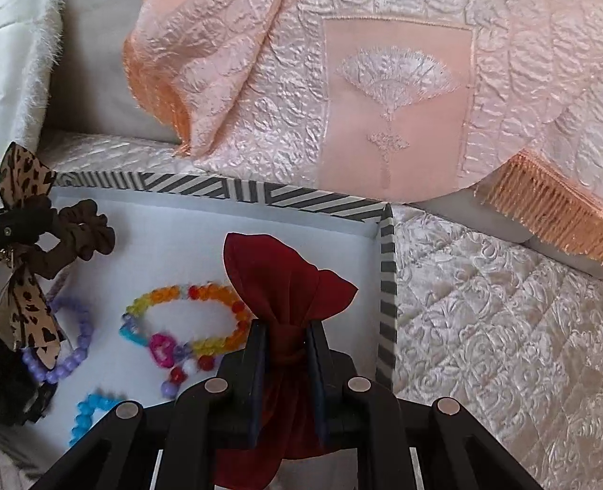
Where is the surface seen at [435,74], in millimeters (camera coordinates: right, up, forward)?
(80, 99, 136)

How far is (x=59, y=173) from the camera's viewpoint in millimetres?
201

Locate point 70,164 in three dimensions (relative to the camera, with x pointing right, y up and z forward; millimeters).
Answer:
(-298, 110, 281)

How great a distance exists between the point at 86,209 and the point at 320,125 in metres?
0.17

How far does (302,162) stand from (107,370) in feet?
0.66

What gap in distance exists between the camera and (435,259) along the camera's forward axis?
0.661 ft

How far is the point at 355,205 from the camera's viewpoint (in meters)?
0.18

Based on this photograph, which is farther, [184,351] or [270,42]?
[270,42]

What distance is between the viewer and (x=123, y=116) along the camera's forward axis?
30.8 cm

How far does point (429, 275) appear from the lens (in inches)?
7.58

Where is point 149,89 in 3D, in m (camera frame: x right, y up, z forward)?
(-0.130, 0.138, 0.203)

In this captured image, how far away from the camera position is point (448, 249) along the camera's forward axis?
8.13 inches

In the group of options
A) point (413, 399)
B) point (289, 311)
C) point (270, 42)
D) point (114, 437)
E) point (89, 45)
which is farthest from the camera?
point (89, 45)

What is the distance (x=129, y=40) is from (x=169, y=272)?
0.19 m

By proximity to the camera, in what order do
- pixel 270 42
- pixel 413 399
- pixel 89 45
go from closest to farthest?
pixel 413 399 < pixel 270 42 < pixel 89 45

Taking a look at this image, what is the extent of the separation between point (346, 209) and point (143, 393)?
168mm

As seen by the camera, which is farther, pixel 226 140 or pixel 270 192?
pixel 226 140

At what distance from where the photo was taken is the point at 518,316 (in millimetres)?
171

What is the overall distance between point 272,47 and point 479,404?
10.92 inches

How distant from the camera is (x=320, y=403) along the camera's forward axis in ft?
0.24

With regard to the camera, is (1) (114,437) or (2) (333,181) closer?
(1) (114,437)

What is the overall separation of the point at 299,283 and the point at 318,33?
0.532 ft

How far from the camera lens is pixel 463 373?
150 millimetres
